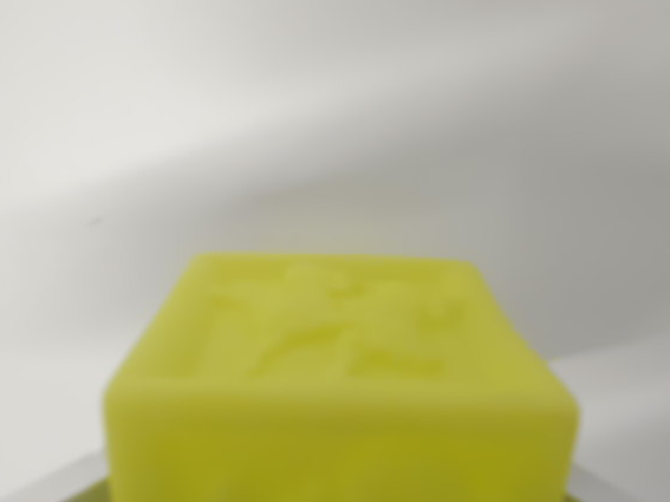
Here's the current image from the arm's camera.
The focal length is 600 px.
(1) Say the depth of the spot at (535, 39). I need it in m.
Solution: 0.143 m
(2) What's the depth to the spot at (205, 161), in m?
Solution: 0.151 m
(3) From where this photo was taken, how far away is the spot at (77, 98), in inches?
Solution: 5.8 in
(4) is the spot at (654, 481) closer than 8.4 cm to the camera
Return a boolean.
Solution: false
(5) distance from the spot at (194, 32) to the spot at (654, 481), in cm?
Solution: 17.8 cm
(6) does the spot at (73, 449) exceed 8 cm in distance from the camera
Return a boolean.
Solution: true
